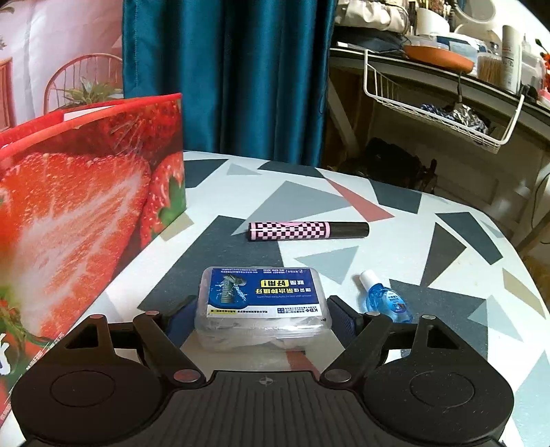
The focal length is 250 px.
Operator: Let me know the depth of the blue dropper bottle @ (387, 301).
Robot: Depth: 16.6 cm.
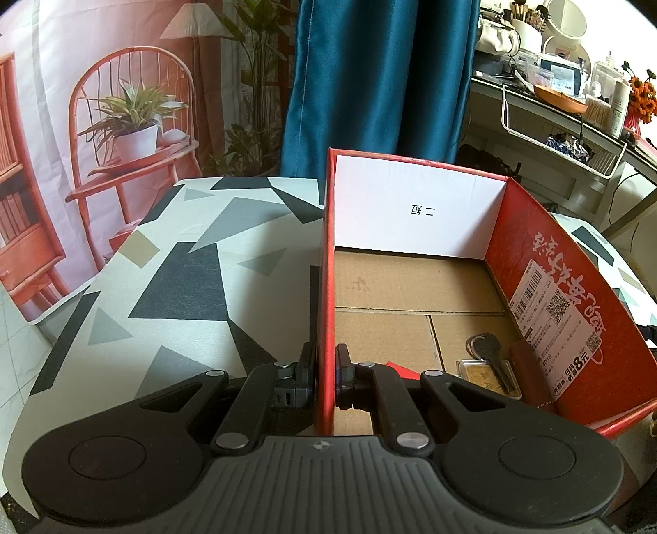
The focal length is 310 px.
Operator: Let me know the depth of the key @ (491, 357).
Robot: Depth: 26.5 cm.
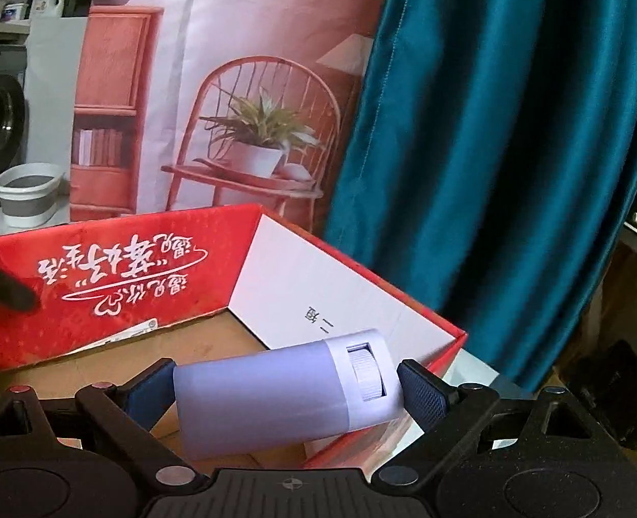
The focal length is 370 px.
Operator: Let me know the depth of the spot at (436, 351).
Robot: Depth: 26.1 cm.
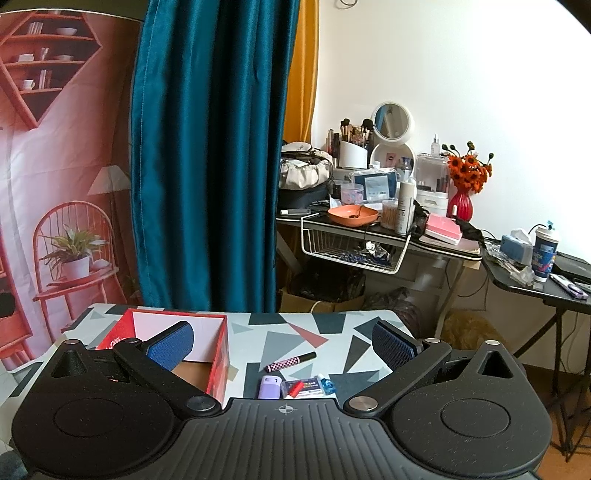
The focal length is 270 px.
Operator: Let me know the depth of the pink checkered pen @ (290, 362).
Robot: Depth: 60.1 cm.
